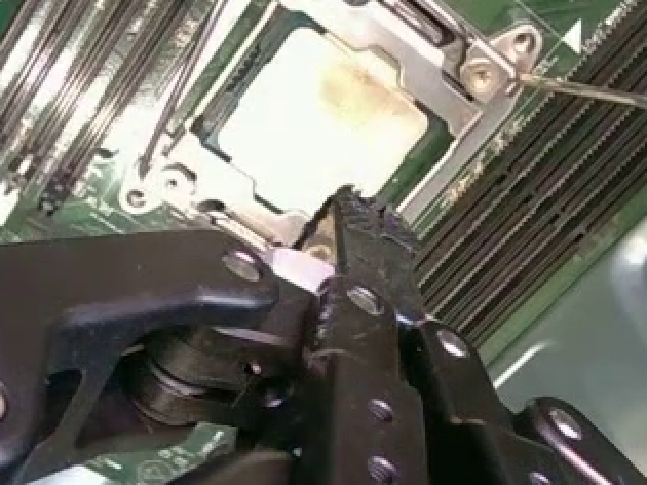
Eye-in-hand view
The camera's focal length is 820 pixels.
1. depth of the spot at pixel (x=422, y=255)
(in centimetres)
23
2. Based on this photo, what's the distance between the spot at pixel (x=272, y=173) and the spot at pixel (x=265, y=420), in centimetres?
11
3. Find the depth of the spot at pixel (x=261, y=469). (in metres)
0.08
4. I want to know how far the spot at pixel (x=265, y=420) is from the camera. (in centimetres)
11
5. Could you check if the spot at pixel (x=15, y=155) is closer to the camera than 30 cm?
yep
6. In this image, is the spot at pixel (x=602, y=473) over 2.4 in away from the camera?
yep
